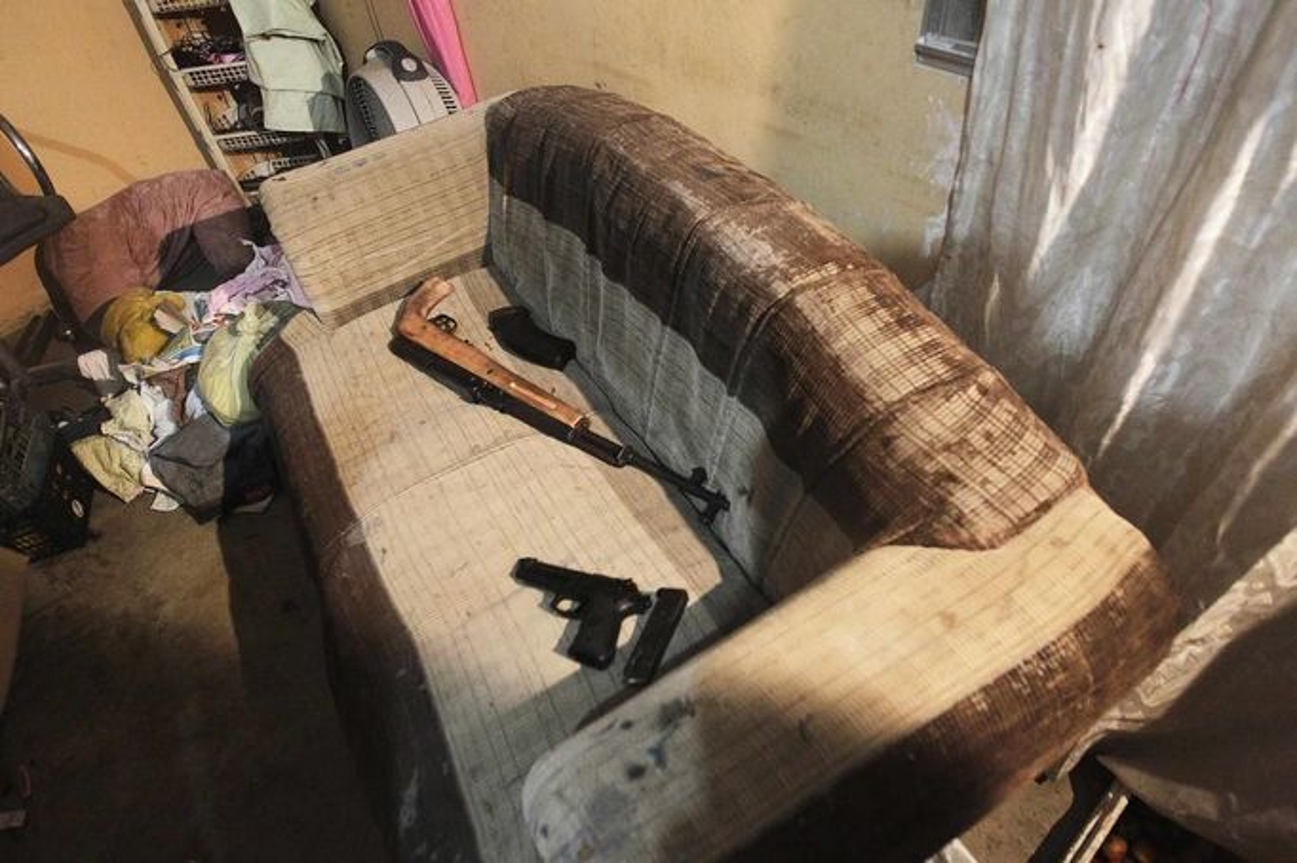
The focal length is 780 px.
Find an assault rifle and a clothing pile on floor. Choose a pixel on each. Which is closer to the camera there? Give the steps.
Assault rifle: at (522, 394), depth ≈ 146.1 cm
Clothing pile on floor: at (187, 392), depth ≈ 189.6 cm
Comparison: 146.1 < 189.6
Answer: assault rifle
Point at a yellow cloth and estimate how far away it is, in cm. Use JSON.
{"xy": [236, 362], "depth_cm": 176.9}
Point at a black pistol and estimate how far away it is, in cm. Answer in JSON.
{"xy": [586, 605], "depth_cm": 118.5}
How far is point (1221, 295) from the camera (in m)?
0.953
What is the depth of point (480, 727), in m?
1.109
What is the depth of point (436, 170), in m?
1.713
